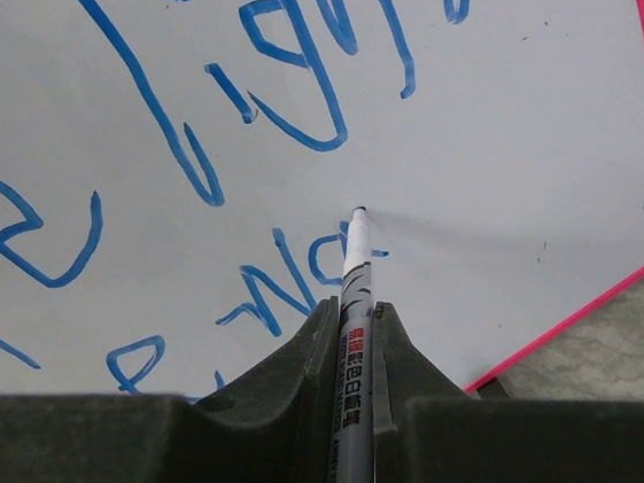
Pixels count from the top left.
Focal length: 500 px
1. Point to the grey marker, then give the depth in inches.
(354,321), 5.2 inches
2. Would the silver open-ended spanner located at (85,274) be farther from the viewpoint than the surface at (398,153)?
I can't answer that: there isn't a silver open-ended spanner in the photo.
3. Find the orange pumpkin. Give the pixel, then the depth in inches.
This image doesn't seem to have an orange pumpkin in it.
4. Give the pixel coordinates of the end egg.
I can't find the end egg in this picture.
